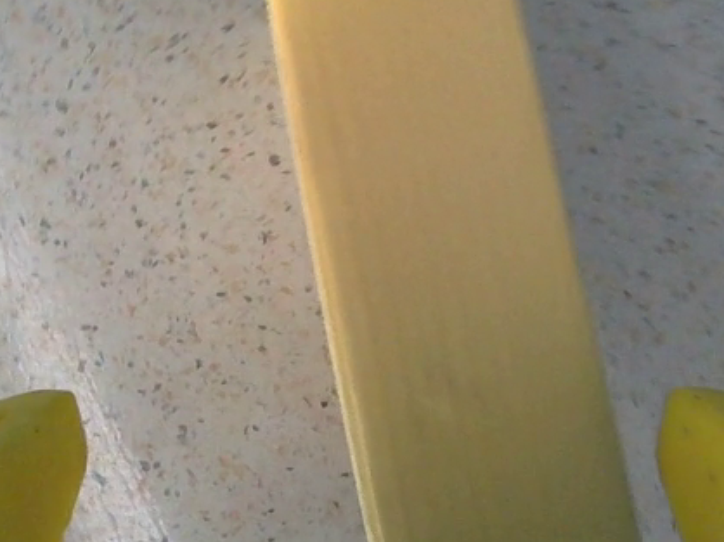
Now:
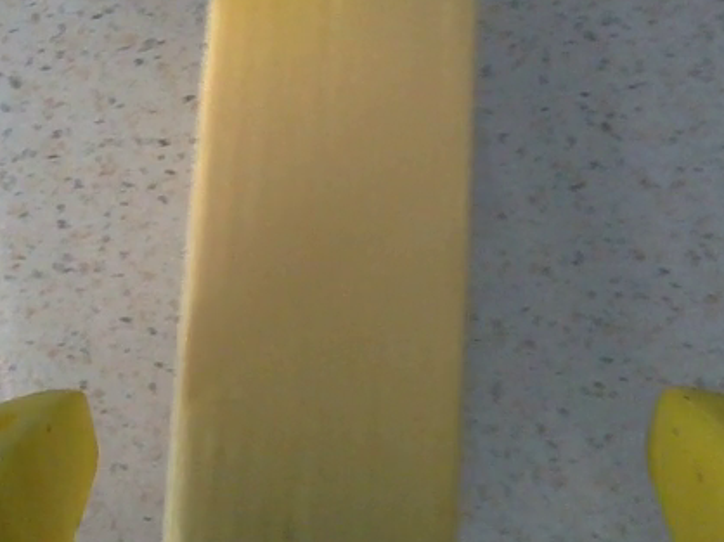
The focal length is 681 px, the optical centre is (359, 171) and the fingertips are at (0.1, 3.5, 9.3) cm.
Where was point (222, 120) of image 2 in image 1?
[299, 52]
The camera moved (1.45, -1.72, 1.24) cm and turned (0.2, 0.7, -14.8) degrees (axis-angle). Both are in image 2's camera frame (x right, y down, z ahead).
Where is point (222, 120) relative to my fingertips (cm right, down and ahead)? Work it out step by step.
In image 1: (299, 52)
Lens distortion: small
Without the rotation = (299, 52) rotated by (-0.2, -0.7, 14.8) degrees = (323, 42)
Parallax in x = 323 - 222 = 101 px
Pixels from centre = 323 - 359 = -36 px
Depth = (focal length * move right - pixels from centre * move ahead) / parallax = (681 * 1.45 - (-36) * 1.24) / 101 = (987.45 - (-44.64)) / 101 = 1032.09 / 101 = 10.2 cm
Right of the camera = (x - centre x) * depth / focal length = (222 - 359) * 10.2 / 681 = -2.1 cm
Down from the camera = (y - centre y) * depth / focal length = (120 - 171) * 10.2 / 681 = -0.8 cm
Offset = (right, down, depth) - fingertips = (-2.1, -0.8, 10.2) - (0.1, 3.5, 9.3) = (-2.2, -4.3, 0.9) cm
Between the fingers? no
